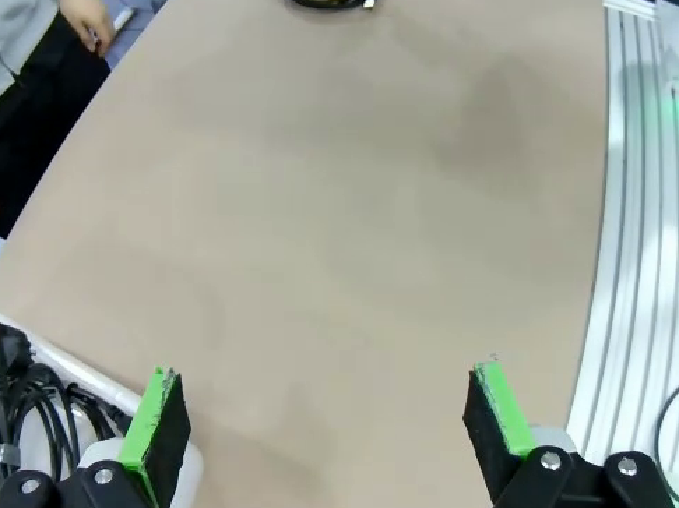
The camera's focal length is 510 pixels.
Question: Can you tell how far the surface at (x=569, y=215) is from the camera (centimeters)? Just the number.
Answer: 43.8

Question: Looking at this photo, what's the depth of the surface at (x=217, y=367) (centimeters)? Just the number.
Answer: 41.4

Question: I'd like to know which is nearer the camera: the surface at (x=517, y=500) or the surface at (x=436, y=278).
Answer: surface at (x=517, y=500)

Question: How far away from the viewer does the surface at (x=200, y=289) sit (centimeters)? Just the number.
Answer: 44.5

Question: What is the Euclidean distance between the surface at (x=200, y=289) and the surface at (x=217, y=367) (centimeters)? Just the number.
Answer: 7.5

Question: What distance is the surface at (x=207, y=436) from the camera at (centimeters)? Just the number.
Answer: 38.9

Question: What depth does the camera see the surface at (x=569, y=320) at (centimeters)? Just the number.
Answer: 39.8

